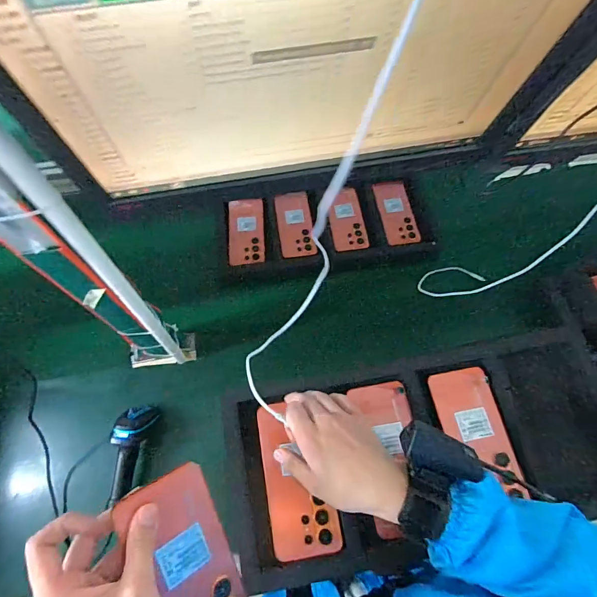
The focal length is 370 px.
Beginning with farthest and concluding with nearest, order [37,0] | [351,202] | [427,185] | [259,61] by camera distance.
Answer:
[351,202], [427,185], [259,61], [37,0]

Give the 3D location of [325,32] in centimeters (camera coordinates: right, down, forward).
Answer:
(1.5, -15.4, 21.7)

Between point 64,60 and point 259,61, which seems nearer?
point 64,60

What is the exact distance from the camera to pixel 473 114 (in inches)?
12.60

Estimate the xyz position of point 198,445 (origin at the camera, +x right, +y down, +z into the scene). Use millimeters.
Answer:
(-195, 286, 717)

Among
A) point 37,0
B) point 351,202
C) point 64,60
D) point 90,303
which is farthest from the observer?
point 351,202

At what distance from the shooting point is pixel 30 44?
0.182 metres

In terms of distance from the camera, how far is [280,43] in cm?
21.7

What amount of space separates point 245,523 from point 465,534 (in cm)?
48.4

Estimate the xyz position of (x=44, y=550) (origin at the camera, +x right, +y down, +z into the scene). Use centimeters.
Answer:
(-18.5, 18.3, 26.3)

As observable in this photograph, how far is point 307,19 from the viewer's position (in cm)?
20.7

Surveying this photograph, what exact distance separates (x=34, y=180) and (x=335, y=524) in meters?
0.459

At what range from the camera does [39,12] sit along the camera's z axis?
170 mm

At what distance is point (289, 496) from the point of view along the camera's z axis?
445mm

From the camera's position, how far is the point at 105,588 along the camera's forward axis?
0.877ft

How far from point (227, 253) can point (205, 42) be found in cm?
62.5

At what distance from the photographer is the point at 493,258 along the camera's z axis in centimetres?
69.3

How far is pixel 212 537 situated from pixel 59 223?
0.315m

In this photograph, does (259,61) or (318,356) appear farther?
(318,356)

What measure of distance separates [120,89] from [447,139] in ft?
0.896

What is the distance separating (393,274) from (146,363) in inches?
21.05

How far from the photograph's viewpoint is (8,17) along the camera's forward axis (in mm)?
169

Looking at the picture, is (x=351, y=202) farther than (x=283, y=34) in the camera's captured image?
Yes
